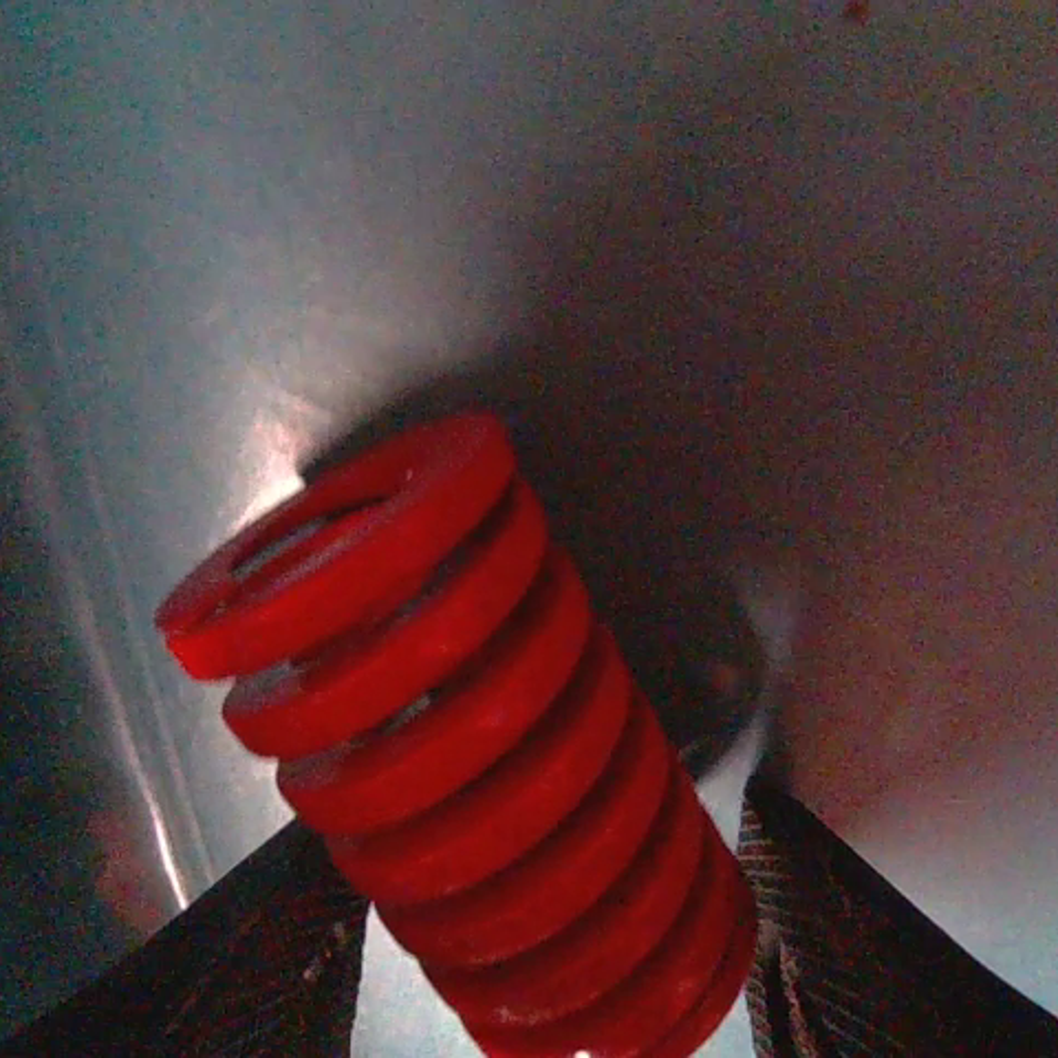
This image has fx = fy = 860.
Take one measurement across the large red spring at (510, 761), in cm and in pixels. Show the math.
True span: about 2.9 cm
Edges: (332, 857), (637, 693)
Span in pixels = sqrt((637 - 332)^2 + (857 - 693)^2) = 346 px
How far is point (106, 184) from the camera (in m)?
0.075
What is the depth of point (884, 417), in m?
0.076
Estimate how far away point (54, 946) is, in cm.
11.0
